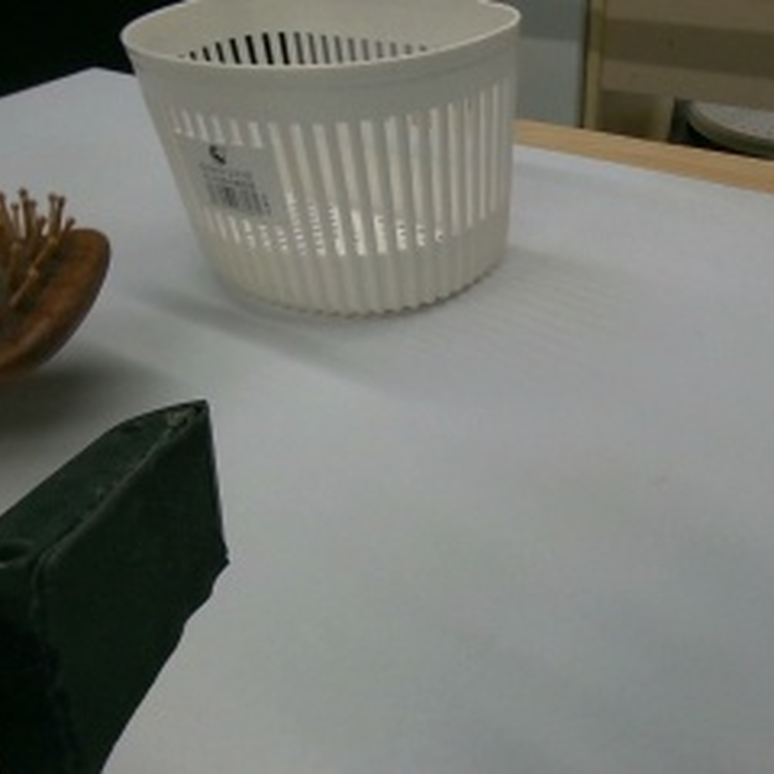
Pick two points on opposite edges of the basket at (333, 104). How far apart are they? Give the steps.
True size ≈ 13.3 cm
Edge pixels: (169, 158), (511, 158)
Apparent size = 511 - 169 = 342 px
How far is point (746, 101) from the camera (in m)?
1.313
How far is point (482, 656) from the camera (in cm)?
17.1
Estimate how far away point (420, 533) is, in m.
0.201
